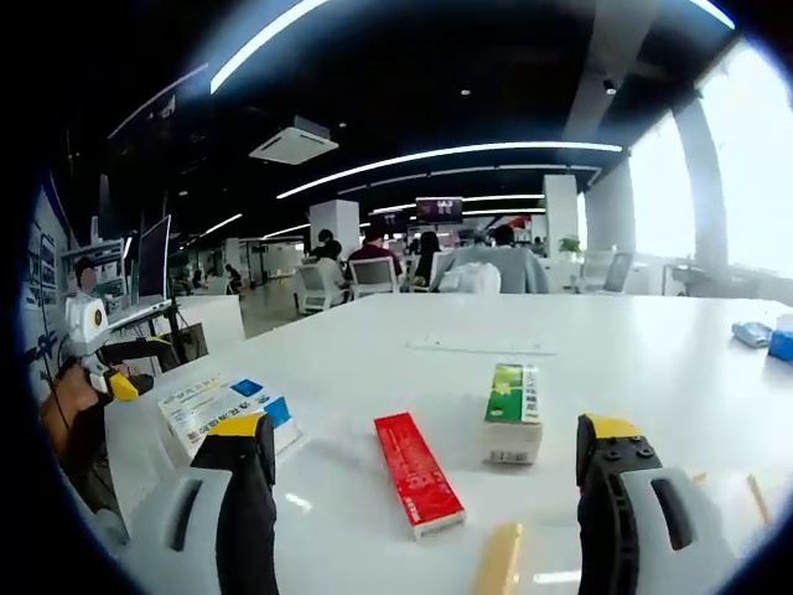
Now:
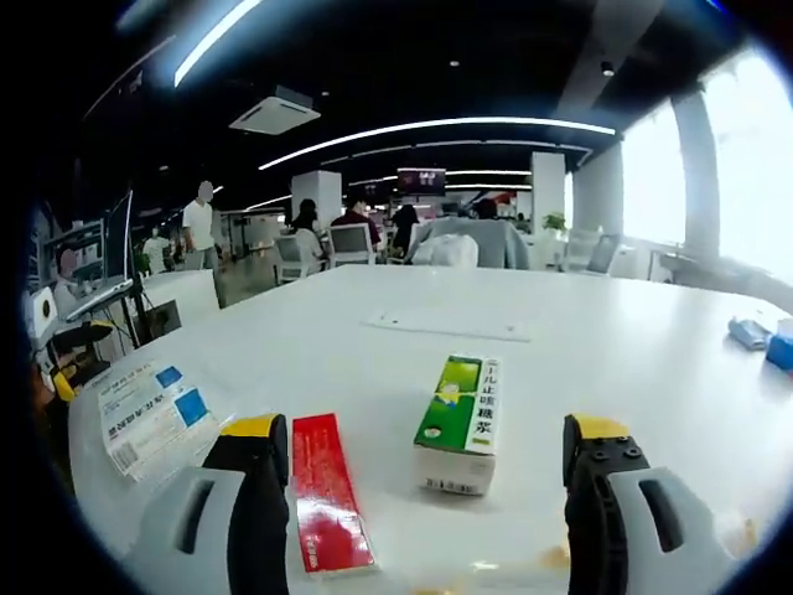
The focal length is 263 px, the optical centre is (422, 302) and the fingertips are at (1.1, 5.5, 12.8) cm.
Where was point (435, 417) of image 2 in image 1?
[496, 403]
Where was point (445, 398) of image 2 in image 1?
[500, 391]
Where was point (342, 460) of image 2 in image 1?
[424, 444]
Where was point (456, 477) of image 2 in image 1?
[514, 447]
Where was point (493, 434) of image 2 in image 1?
[539, 411]
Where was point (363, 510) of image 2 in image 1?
[448, 477]
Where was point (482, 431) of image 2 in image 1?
[531, 410]
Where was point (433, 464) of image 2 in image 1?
[496, 437]
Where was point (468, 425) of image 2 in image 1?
[520, 406]
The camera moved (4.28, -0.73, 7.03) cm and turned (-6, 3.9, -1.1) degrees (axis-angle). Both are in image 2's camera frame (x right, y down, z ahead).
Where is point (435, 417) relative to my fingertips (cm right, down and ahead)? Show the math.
In image 1: (496, 403)
Lens distortion: too large to triangulate
Depth ≈ 16.5 cm
Right of the camera ≈ 0.9 cm
Down from the camera ≈ 7.7 cm
From the fingertips = (right, down, depth) - fingertips = (0.9, 7.7, 16.5) - (1.1, 5.5, 12.8) = (-0.2, 2.2, 3.7) cm
Is that point where the fingertips would close? no
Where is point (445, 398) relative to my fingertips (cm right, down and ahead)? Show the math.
In image 1: (500, 391)
Lens distortion: too large to triangulate
Depth ≈ 18.4 cm
Right of the camera ≈ 1.7 cm
Down from the camera ≈ 7.1 cm
From the fingertips = (right, down, depth) - fingertips = (1.7, 7.1, 18.4) - (1.1, 5.5, 12.8) = (0.6, 1.6, 5.6) cm
Is that point where the fingertips would close? no
